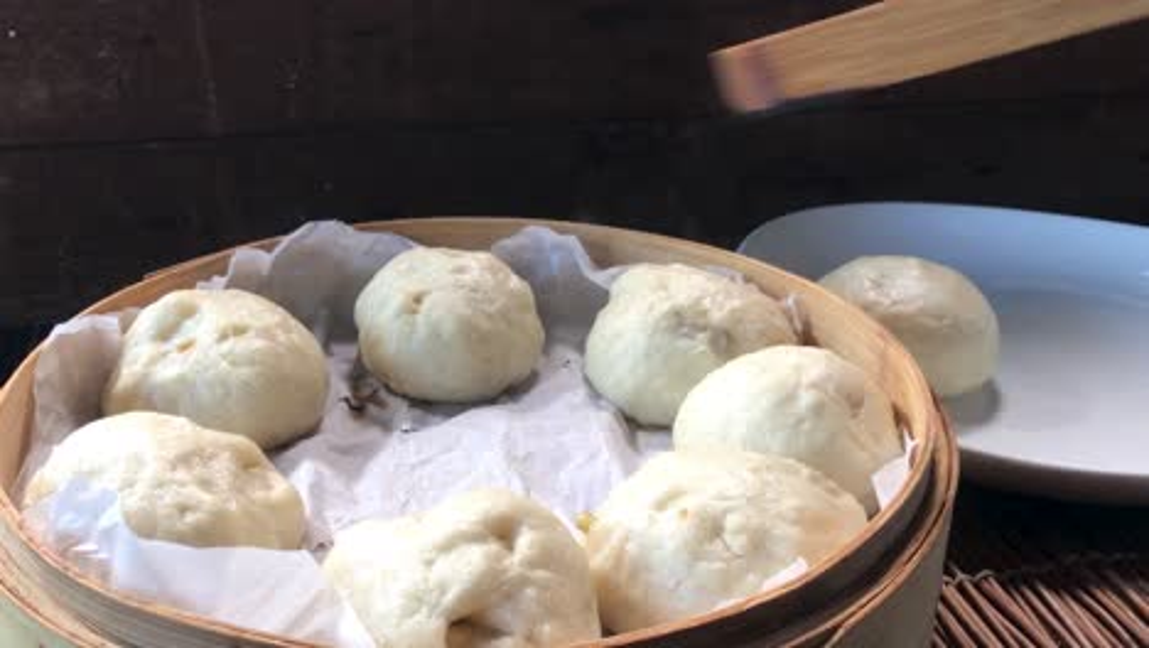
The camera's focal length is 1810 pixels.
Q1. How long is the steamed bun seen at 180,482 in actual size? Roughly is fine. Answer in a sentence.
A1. The span of the steamed bun seen at 180,482 along its longest direction is 3 inches.

